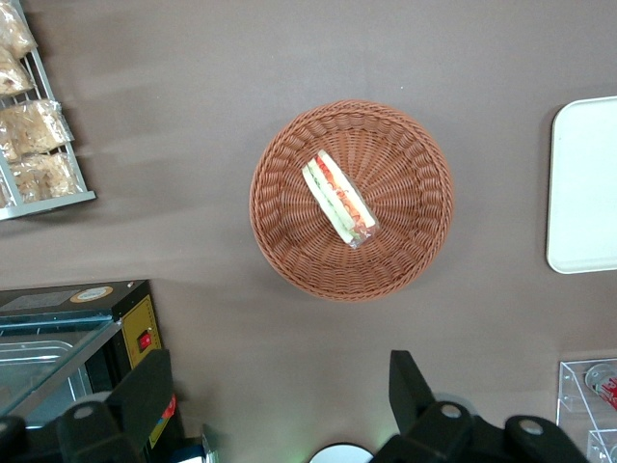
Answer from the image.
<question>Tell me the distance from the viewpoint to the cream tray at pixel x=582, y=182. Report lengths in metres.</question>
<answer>0.571 m from the camera.</answer>
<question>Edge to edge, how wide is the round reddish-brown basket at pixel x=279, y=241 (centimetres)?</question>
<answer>29.2 cm wide.</answer>
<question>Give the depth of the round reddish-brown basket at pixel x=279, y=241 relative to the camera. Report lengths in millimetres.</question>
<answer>Its depth is about 587 mm.</answer>
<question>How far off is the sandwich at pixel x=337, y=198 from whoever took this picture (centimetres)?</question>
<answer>Estimated at 50.2 cm.</answer>
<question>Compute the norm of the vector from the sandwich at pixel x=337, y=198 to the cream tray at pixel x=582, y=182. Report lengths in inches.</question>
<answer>My estimate is 15.3 in.</answer>
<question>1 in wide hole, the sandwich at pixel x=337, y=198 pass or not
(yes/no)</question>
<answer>No.</answer>
